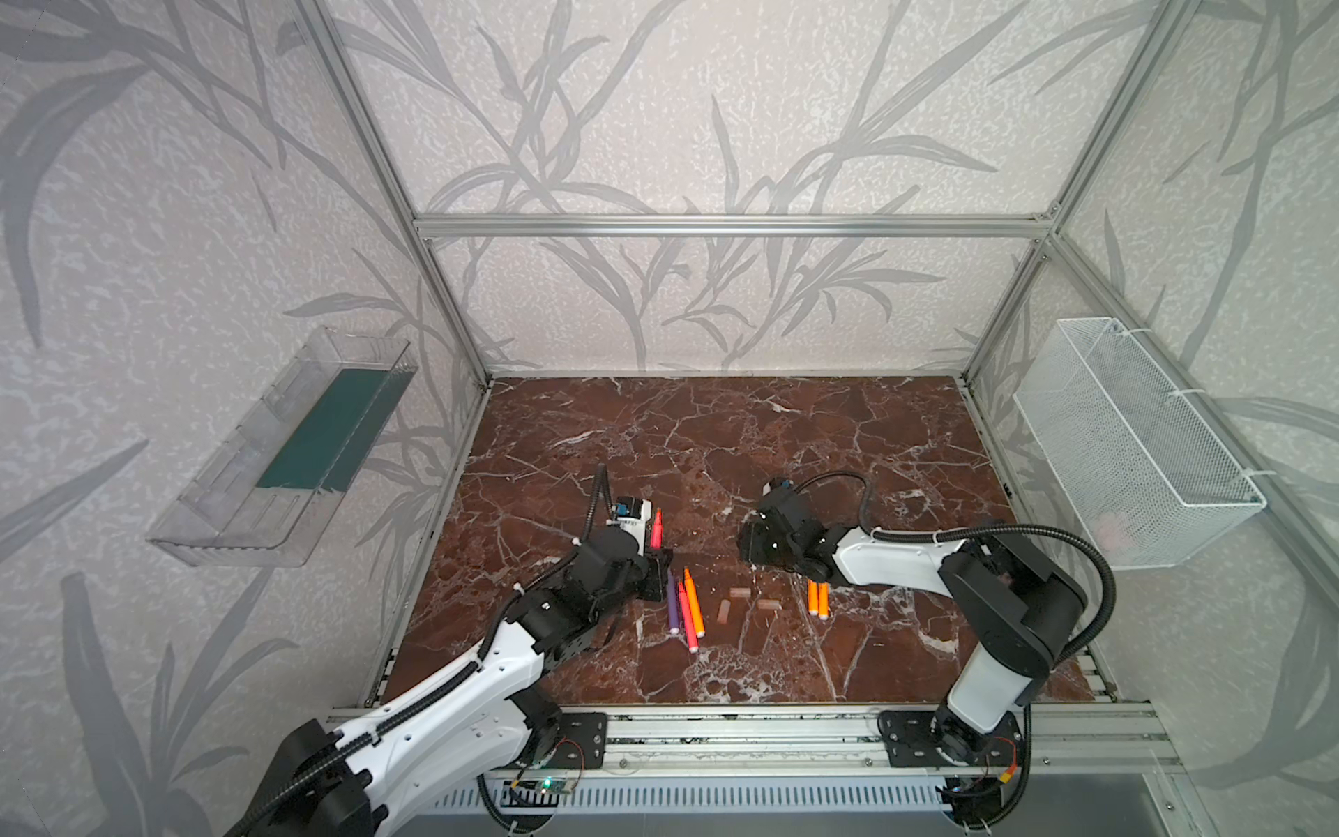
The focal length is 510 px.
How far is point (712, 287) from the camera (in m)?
1.101
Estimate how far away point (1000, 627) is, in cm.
47.7
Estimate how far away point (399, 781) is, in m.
0.450
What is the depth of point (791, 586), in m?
0.909
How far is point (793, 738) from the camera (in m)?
0.769
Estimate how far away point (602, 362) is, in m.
1.259
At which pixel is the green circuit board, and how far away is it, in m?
(545, 792), 0.719 m
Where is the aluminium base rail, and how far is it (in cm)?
(708, 741), 76.6 cm
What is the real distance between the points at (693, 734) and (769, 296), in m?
0.834
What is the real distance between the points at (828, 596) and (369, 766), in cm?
68.1
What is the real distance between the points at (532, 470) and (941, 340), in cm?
97.6
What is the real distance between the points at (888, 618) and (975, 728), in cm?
24.7
